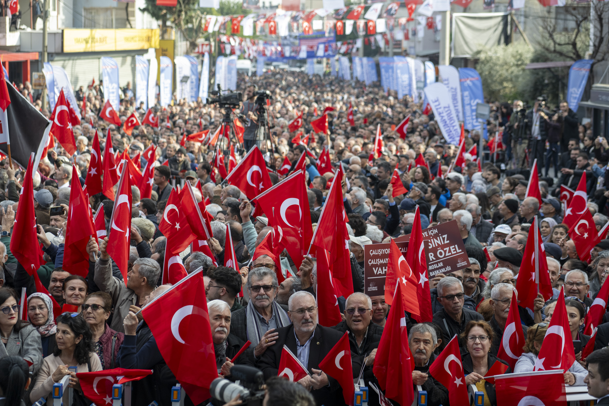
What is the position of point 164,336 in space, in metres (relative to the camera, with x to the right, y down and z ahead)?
(-0.88, 0.84, 4.33)

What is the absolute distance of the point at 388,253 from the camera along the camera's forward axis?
20.0 feet

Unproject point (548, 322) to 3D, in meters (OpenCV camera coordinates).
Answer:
(1.86, 0.91, 5.27)

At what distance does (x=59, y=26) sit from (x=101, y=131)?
23069 millimetres

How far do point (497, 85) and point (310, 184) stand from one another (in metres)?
22.7

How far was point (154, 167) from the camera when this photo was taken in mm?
11008

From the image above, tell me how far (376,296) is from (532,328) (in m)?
1.29

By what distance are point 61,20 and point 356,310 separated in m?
39.6

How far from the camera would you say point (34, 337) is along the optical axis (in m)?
4.82

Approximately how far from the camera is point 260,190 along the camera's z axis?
32.6ft

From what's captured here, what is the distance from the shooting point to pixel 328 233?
6191 millimetres

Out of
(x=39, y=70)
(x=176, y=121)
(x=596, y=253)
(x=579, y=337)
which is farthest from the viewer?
(x=39, y=70)

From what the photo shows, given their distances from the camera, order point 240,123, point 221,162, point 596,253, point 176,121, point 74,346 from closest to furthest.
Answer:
1. point 74,346
2. point 596,253
3. point 221,162
4. point 240,123
5. point 176,121

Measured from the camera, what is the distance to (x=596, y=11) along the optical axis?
22438 mm

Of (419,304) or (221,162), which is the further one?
(221,162)

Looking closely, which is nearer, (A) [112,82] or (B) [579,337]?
(B) [579,337]

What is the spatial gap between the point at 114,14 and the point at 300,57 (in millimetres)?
29720

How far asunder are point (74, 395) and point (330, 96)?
38554 millimetres

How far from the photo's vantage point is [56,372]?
4.38 metres

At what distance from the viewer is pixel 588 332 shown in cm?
586

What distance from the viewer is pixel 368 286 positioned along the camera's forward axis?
5.84m

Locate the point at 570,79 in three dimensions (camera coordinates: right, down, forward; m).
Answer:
(8.10, -3.76, 21.02)
